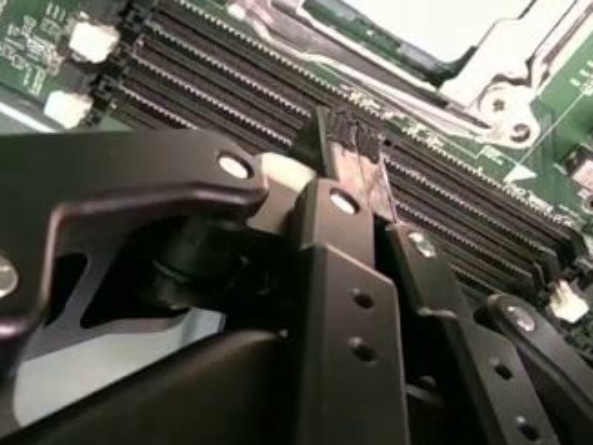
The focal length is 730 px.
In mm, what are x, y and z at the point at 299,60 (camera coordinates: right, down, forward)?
(1, -42, 191)

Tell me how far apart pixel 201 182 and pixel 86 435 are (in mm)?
50

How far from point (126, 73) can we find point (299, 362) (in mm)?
130

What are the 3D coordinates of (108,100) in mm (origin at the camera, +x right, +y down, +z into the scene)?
(-50, -32, 195)

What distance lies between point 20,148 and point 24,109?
0.117 meters

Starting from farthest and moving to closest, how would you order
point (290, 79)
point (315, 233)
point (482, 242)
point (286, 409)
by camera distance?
1. point (482, 242)
2. point (290, 79)
3. point (315, 233)
4. point (286, 409)

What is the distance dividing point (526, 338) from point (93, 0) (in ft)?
0.399

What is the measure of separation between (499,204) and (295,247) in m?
0.113

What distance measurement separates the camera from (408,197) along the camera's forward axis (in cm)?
20.9

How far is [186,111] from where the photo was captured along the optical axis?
20.0cm

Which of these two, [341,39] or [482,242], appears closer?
[341,39]

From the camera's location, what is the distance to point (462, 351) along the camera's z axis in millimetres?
103

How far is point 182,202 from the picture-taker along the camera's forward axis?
4.19 inches

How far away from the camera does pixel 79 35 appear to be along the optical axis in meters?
0.175

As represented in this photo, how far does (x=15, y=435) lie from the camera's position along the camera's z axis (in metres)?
0.066

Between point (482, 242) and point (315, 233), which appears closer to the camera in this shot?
point (315, 233)

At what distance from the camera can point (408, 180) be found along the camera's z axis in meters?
0.207

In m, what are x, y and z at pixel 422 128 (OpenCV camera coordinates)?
(0.034, -0.025, 0.200)

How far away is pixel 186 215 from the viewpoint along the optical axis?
0.360ft

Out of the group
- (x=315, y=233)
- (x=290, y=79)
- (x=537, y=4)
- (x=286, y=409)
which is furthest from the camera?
(x=290, y=79)

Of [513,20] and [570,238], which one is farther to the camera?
[570,238]

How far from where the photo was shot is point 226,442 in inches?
2.95
